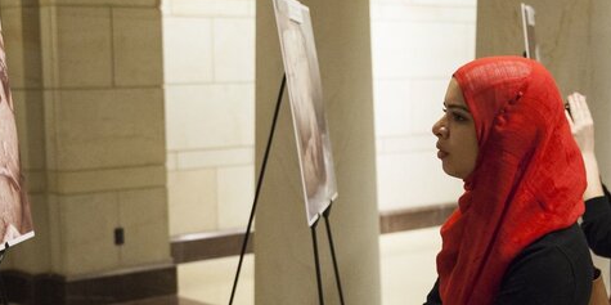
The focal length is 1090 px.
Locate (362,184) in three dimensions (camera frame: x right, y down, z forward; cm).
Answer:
(34, 19, 653)

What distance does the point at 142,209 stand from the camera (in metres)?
8.90

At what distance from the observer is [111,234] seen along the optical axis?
28.6 feet

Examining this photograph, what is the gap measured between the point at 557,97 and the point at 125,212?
6680 mm

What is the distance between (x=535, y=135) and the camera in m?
2.42

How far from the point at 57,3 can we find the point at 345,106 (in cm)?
297

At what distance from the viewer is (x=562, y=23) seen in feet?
17.4

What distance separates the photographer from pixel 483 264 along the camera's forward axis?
8.00ft

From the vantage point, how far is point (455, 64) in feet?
42.7

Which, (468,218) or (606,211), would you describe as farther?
(606,211)

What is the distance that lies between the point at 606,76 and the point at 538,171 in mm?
3160

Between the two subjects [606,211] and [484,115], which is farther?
[606,211]

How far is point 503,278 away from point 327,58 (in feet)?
13.2

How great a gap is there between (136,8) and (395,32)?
437 cm

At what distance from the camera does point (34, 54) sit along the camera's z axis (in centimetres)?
850

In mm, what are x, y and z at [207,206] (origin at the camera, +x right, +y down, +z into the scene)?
(-965, 534, 10812)

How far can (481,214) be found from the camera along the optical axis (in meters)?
2.45

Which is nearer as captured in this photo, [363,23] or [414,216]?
[363,23]

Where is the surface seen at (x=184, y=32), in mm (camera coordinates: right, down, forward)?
(-1161, -1149, 10581)

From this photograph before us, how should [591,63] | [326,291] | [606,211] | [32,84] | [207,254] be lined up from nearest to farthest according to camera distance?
[606,211], [591,63], [326,291], [32,84], [207,254]

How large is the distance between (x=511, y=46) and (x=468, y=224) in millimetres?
3005

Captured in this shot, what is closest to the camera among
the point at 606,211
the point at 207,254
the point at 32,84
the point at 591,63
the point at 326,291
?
the point at 606,211

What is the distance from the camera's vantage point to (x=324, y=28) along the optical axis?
6.31 metres
